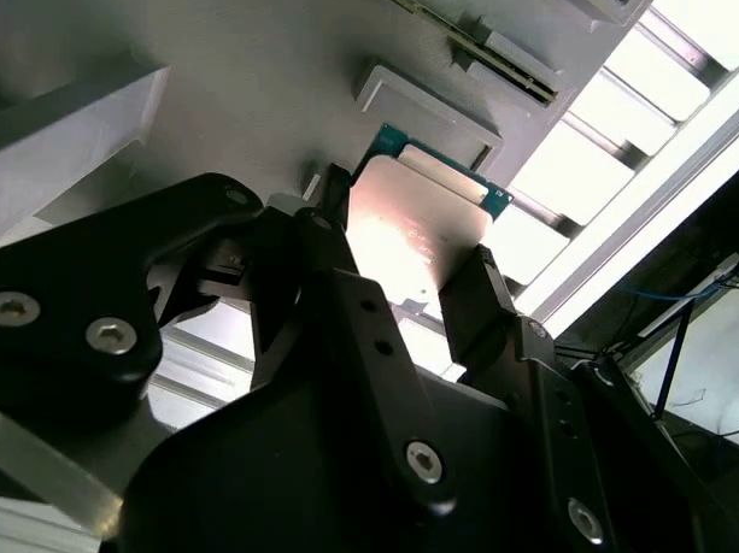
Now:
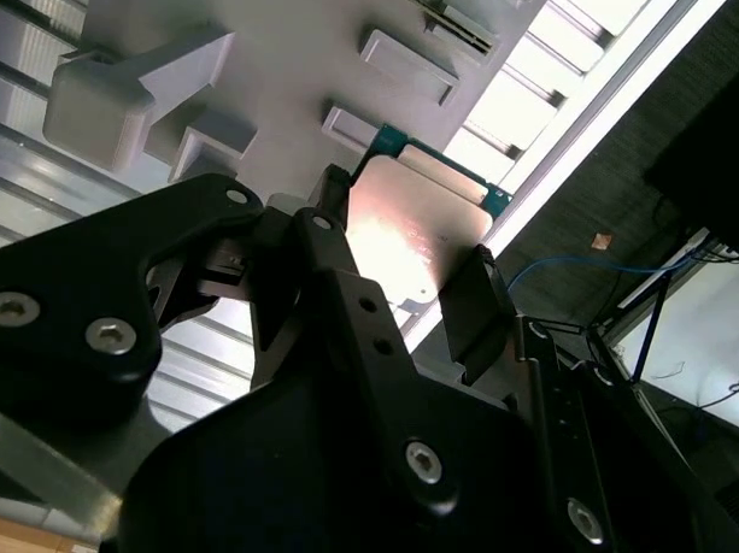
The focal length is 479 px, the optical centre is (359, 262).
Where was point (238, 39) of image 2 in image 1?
[175, 75]
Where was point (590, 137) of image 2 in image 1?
[676, 209]
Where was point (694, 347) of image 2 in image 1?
[717, 374]
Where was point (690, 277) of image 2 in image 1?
[713, 302]
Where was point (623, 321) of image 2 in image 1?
[641, 346]
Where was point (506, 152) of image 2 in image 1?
[559, 227]
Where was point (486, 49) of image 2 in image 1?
[548, 98]
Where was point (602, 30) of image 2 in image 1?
[707, 61]
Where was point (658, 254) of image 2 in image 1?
[679, 275]
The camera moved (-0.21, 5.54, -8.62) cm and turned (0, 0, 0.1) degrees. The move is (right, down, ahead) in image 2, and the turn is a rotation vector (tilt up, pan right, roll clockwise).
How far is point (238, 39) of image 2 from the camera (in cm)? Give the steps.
Same point in image 1: (175, 75)
Lens distortion: small
Corrected for the turn = (175, 75) rotated by (0, 0, -0.1) degrees = (175, 75)
Disparity in x = 175 - 238 = -63 px
Pixels from centre = 175 - 359 = -184 px
Depth = (focal length * move right - pixels from centre * move ahead) / disparity = (479 * (-0.21) - (-184) * (-8.62)) / (-63) = (-100.59 - 1586.08) / (-63) = -1686.67 / (-63) = 26.8 cm
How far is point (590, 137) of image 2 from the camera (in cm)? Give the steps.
Same point in image 1: (676, 209)
Lens distortion: small
Corrected for the turn = (676, 209) rotated by (0, 0, -0.1) degrees = (676, 208)
Disparity in x = 676 - 590 = 86 px
Pixels from centre = 676 - 359 = 317 px
Depth = (focal length * move right - pixels from centre * move ahead) / disparity = (479 * (-0.21) - 317 * (-8.62)) / 86 = (-100.59 - (-2732.54)) / 86 = 2631.95 / 86 = 30.6 cm
